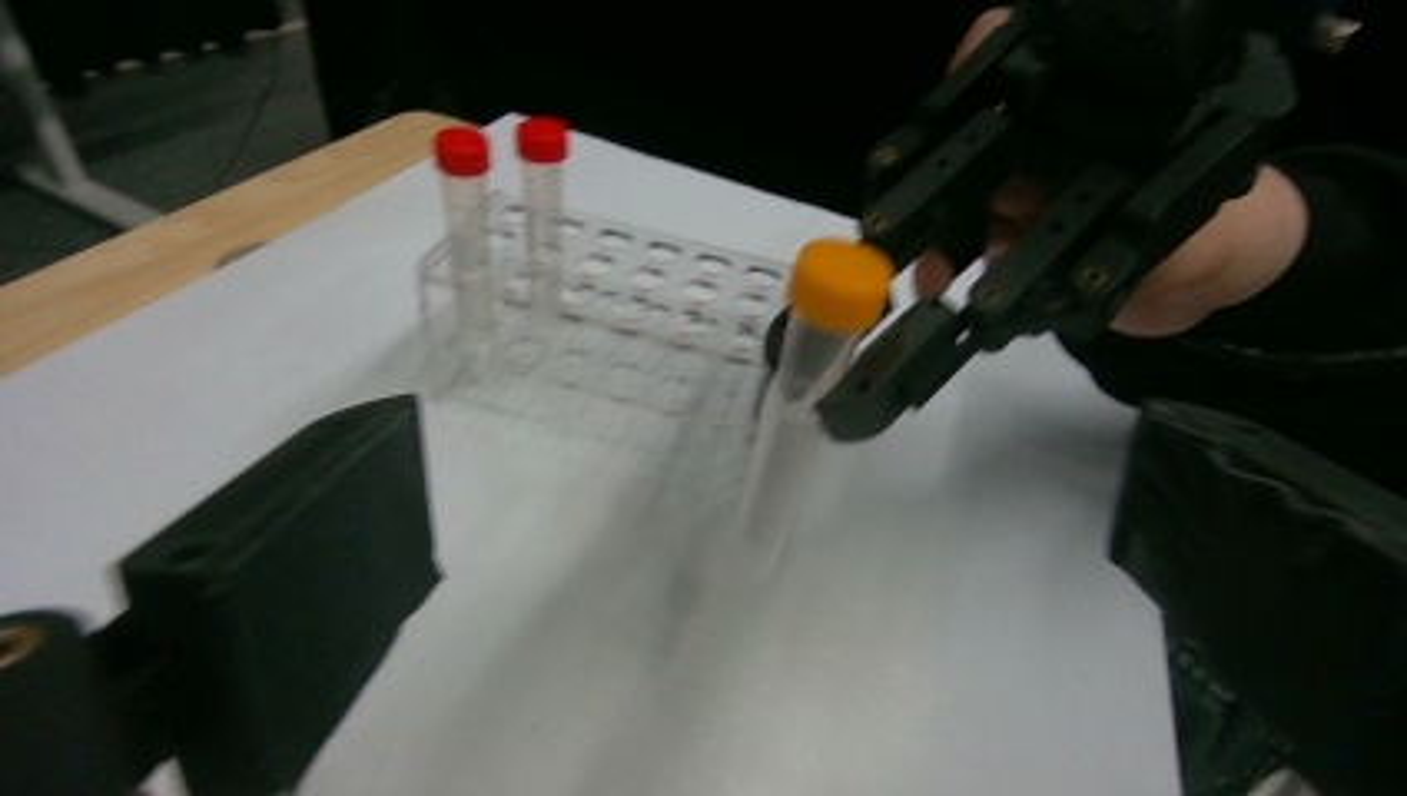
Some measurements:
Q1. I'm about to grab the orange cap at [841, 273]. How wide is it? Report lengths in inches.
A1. Around 0.8 in across.

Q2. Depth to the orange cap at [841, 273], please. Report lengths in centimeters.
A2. Roughly 15.3 cm.

